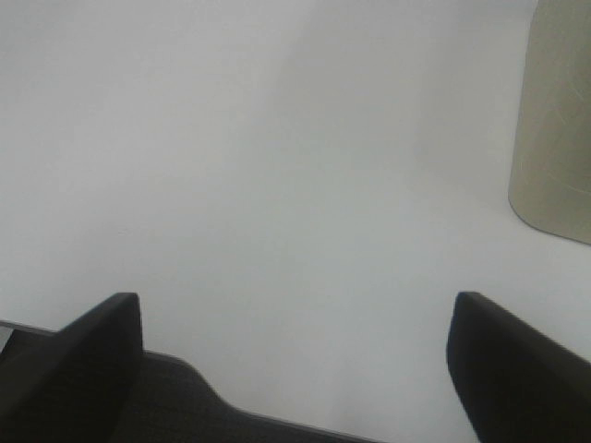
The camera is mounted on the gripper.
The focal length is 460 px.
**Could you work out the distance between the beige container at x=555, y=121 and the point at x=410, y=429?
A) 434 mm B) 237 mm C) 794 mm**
B)

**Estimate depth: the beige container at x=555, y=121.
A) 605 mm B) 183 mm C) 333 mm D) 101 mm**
C)

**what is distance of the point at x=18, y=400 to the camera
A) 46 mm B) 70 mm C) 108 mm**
B)

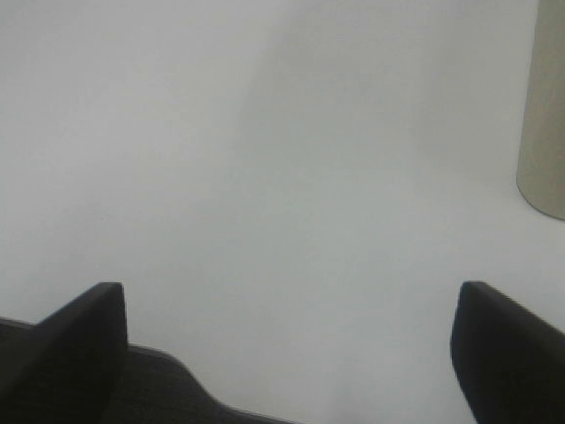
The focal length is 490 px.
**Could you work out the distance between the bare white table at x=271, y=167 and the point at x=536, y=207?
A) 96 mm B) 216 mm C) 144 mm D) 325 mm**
B)

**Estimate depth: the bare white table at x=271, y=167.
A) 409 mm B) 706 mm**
A)

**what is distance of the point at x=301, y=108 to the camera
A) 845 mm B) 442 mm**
B)

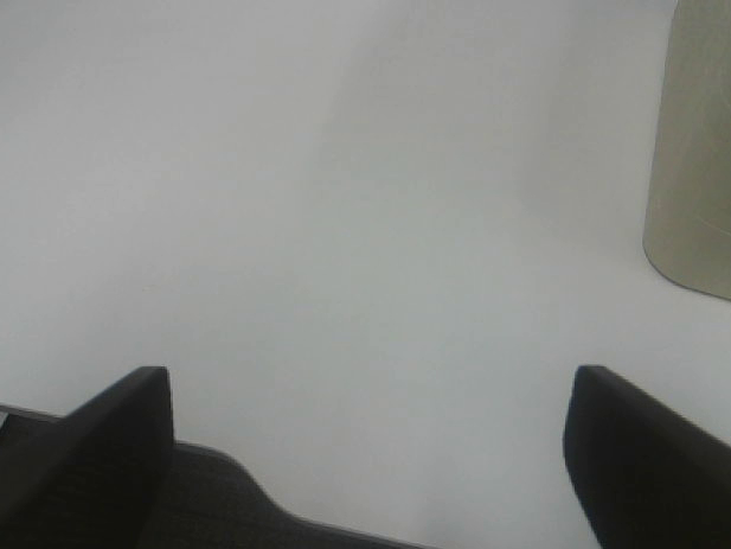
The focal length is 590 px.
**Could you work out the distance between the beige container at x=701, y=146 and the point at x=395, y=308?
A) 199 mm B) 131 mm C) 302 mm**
A)

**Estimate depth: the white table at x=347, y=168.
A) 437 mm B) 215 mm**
A)

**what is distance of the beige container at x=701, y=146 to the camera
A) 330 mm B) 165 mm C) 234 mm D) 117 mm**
A)

